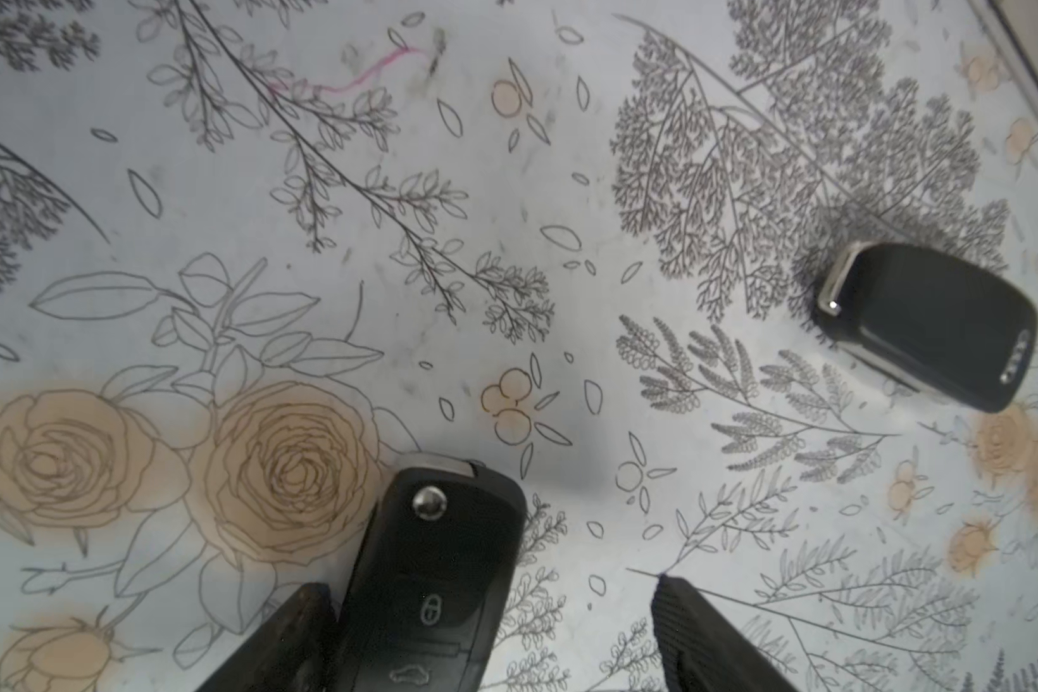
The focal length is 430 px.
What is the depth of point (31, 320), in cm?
8.0
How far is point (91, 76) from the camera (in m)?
0.079
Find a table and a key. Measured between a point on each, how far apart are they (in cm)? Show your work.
Table: pixel (530, 172), depth ≈ 10.1 cm
Key: pixel (437, 585), depth ≈ 8.6 cm
Difference across the image ≈ 8.7 cm
Depth difference = 10.1 - 8.6 = 1.5 cm
Distance = √(difference across the image² + depth difference²) = √(8.7² + 1.5²) = 8.8 cm
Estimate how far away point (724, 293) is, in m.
0.119
